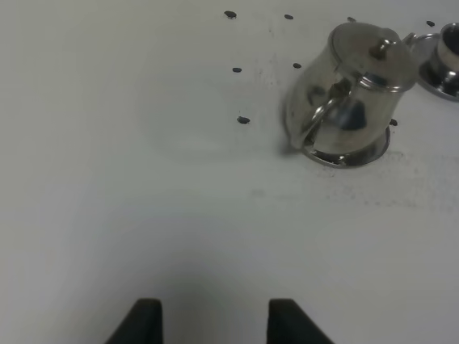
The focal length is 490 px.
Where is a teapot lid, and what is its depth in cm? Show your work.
Pixel: (372, 54)
Endpoints: (329, 46), (416, 67)
Size in pixels = sqrt((416 - 329)**2 + (67 - 46)**2) = 89 px
True size ~ 6.6 cm
Depth = focal length * true size / size in pixels = 490 * 6.6 / 89 = 36.3 cm
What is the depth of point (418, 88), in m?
0.50
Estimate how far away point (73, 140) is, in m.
0.41
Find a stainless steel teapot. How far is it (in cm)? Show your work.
Pixel: (343, 100)
Endpoints: (321, 161), (377, 27)
Size in pixels = sqrt((377 - 321)**2 + (161 - 27)**2) = 145 px
True size ~ 11.3 cm
Depth = focal length * true size / size in pixels = 490 * 11.3 / 145 = 38.2 cm
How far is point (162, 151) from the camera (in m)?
0.41
